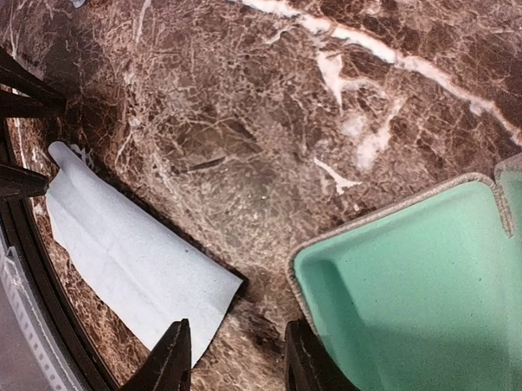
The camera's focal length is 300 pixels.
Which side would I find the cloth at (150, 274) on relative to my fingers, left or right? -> Left.
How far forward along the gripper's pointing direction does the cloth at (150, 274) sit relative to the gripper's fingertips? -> 0.033 m.
